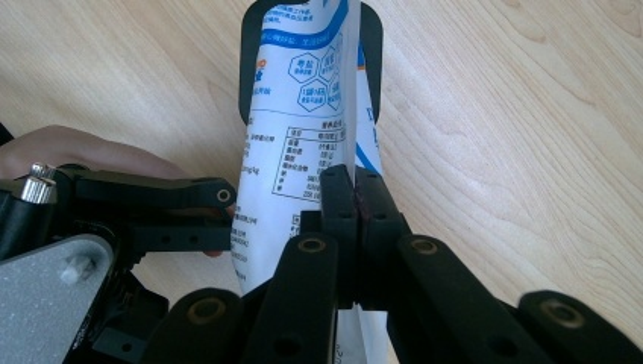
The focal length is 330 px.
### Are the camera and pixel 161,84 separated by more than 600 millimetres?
No

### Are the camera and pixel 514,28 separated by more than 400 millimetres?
No

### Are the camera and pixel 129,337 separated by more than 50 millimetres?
Yes

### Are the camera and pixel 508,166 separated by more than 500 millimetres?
No

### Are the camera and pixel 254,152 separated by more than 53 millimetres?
Yes

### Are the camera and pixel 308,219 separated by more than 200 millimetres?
No

